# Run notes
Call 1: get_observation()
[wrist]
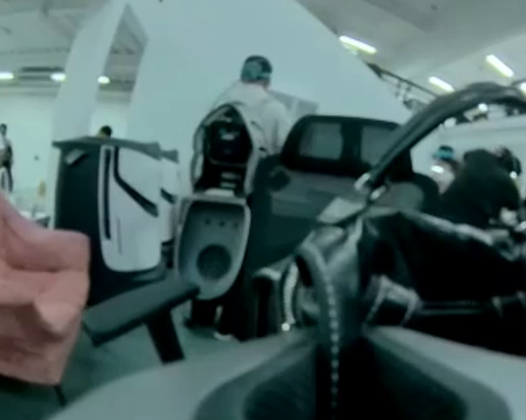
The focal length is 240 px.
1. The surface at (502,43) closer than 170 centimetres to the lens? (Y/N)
N
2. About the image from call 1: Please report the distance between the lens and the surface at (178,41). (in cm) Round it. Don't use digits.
two hundred thirty-eight centimetres
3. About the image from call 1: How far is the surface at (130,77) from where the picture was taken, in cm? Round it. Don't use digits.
three hundred twenty-five centimetres
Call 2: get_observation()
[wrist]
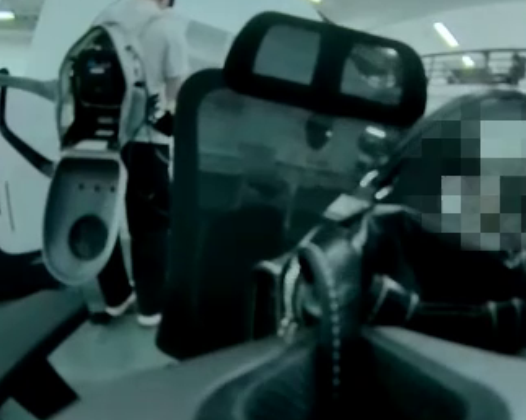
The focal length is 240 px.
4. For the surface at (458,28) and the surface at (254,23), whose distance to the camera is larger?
the surface at (458,28)
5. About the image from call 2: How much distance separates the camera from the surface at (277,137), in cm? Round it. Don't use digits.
forty-two centimetres
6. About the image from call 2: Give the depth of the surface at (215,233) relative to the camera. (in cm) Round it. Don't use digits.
forty-two centimetres
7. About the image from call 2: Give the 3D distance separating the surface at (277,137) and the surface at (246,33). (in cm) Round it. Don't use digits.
eighteen centimetres
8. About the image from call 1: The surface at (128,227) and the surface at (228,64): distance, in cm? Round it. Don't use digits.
one hundred ninety centimetres
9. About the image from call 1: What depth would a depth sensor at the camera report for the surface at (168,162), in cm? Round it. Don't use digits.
two hundred ten centimetres
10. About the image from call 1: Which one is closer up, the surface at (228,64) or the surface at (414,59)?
the surface at (228,64)
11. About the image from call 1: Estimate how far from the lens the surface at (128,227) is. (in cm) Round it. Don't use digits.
one hundred fifty-four centimetres
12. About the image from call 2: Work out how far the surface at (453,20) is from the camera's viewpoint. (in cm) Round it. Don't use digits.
three hundred five centimetres
